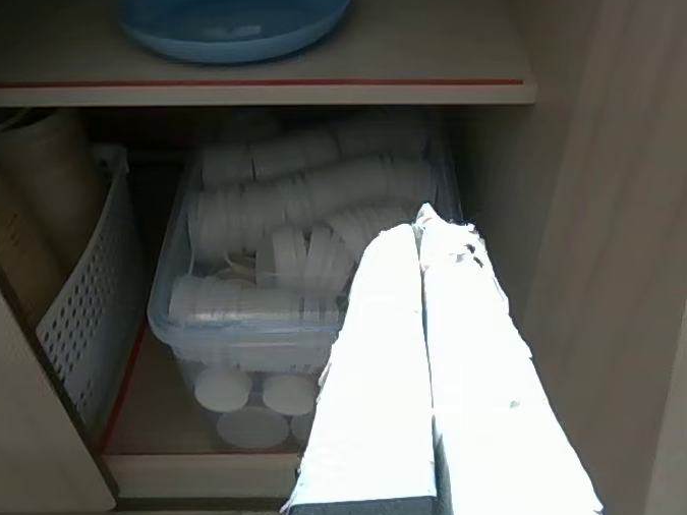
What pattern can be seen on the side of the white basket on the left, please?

Rows of small round holes

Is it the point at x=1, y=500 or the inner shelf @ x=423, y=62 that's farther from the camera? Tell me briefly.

The point at x=1, y=500 is more distant.

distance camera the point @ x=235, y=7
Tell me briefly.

Approximately 23.7 inches.

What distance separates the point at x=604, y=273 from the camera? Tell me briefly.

It's roughly 14.3 inches from the lens.

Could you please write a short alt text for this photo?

A gripper reaches into a cupboard holding storage containers on its shelves.

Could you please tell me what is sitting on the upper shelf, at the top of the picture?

A round blue dish or lid

